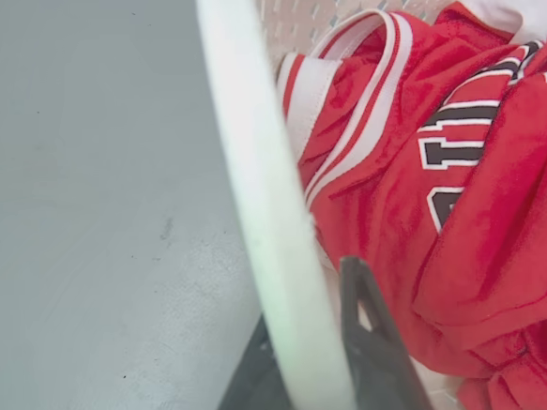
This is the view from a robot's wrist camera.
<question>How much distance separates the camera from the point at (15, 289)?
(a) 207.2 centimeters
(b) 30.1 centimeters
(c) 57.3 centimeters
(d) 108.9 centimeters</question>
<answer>(b) 30.1 centimeters</answer>
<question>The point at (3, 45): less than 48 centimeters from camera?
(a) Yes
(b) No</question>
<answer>(a) Yes</answer>
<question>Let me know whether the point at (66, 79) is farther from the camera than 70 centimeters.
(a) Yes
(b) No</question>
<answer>(b) No</answer>
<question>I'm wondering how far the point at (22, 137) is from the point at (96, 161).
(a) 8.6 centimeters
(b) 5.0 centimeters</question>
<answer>(b) 5.0 centimeters</answer>
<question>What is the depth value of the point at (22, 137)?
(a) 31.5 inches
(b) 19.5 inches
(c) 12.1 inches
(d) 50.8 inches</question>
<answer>(c) 12.1 inches</answer>
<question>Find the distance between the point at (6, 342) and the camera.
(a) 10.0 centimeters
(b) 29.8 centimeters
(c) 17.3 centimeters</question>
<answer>(b) 29.8 centimeters</answer>
